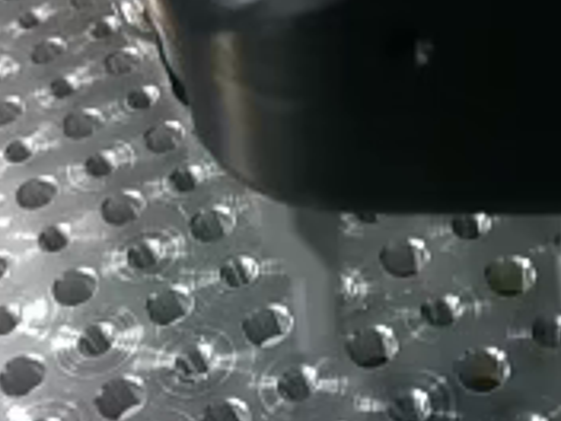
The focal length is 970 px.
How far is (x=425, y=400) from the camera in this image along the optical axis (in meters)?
0.16

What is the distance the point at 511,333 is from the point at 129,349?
6.9 cm

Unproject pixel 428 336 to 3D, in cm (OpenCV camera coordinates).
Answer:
(2.6, 2.2, 16.7)

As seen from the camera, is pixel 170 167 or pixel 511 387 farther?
pixel 170 167

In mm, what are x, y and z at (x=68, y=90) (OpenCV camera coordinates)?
(-48, -27, 233)

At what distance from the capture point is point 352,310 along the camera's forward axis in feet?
0.57

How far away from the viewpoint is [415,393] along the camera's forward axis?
160 millimetres

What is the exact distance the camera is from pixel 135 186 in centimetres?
20.6

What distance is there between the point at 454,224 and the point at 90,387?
0.239ft

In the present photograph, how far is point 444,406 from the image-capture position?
158 millimetres

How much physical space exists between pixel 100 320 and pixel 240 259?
2.8 cm

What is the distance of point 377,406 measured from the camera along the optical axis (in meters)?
0.16

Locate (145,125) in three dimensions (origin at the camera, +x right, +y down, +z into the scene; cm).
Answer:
(-2.9, -1.8, 21.7)

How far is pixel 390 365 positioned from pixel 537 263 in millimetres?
33

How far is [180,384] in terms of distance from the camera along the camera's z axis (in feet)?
0.56

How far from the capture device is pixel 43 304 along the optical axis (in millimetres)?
191

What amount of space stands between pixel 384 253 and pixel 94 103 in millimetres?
81

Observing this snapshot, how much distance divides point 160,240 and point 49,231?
2.5 centimetres

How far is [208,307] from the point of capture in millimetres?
182

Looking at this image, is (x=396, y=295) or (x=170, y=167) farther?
(x=170, y=167)
